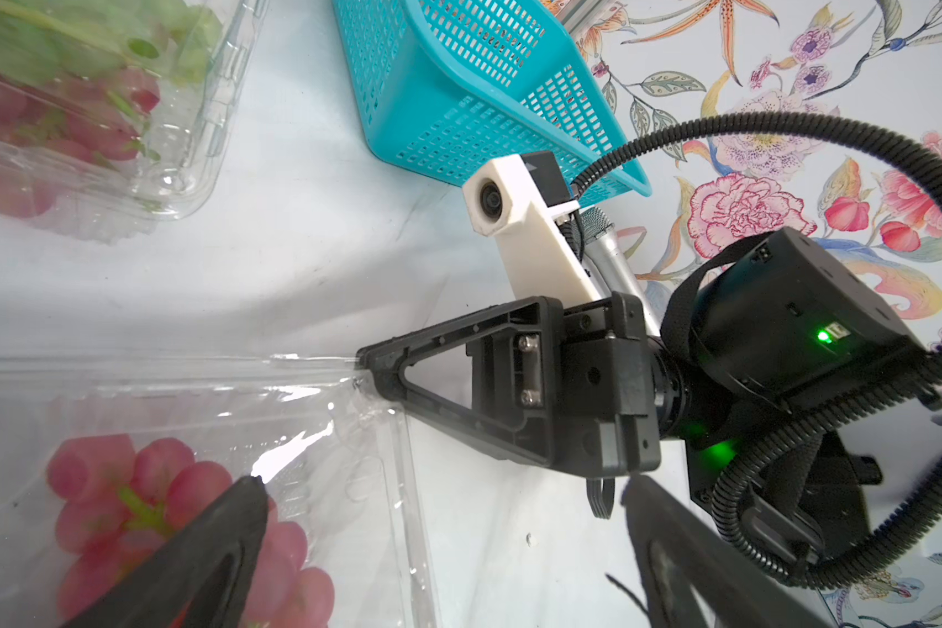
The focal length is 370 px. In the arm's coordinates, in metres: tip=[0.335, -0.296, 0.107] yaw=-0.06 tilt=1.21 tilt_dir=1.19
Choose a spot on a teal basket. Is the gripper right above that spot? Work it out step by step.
Teal basket: pixel (475, 85)
Going straight down, the gripper lands at: (298, 527)
Offset right in the picture ≈ 0.013 m
Offset up in the picture ≈ 0.193 m
Picture right, in the arm's axes = (cos(yaw), sin(yaw)) = (cos(-0.06), sin(-0.06)) = (0.998, -0.060)
Picture up, in the arm's axes = (-sin(yaw), cos(yaw)) = (0.060, 0.998)
Move = offset right × picture right + offset up × picture up = 0.013 × (0.998, -0.060) + 0.193 × (0.060, 0.998) = (0.025, 0.192) m
New position = tip + move = (0.335, -0.296) + (0.025, 0.192) = (0.360, -0.104) m
Distance to move = √(0.025² + 0.192²) = 0.194 m
Lined up (within 0.02 m)? 0.194 ≥ 0.02, so no
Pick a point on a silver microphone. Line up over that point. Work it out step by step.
Silver microphone: pixel (604, 253)
Going straight down, the gripper lands at: (298, 527)
Offset right in the picture ≈ 0.307 m
Offset up in the picture ≈ 0.287 m
Picture right, in the arm's axes = (cos(yaw), sin(yaw)) = (cos(-0.06), sin(-0.06)) = (0.998, -0.060)
Picture up, in the arm's axes = (-sin(yaw), cos(yaw)) = (0.060, 0.998)
Move = offset right × picture right + offset up × picture up = 0.307 × (0.998, -0.060) + 0.287 × (0.060, 0.998) = (0.324, 0.268) m
New position = tip + move = (0.335, -0.296) + (0.324, 0.268) = (0.659, -0.028) m
Distance to move = √(0.324² + 0.268²) = 0.420 m
Already lined up (within 0.02 m)? 0.420 ≥ 0.02, so no
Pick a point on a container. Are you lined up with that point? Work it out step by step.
Container: pixel (84, 65)
Going straight down, the gripper lands at: (298, 527)
Offset right in the picture ≈ -0.123 m
Offset up in the picture ≈ 0.117 m
Picture right, in the arm's axes = (cos(yaw), sin(yaw)) = (cos(-0.06), sin(-0.06)) = (0.998, -0.060)
Picture up, in the arm's axes = (-sin(yaw), cos(yaw)) = (0.060, 0.998)
Move = offset right × picture right + offset up × picture up = -0.123 × (0.998, -0.060) + 0.117 × (0.060, 0.998) = (-0.116, 0.124) m
New position = tip + move = (0.335, -0.296) + (-0.116, 0.124) = (0.219, -0.172) m
Distance to move = √((-0.116)² + 0.124²) = 0.170 m
Lined up (within 0.02 m)? 0.170 ≥ 0.02, so no
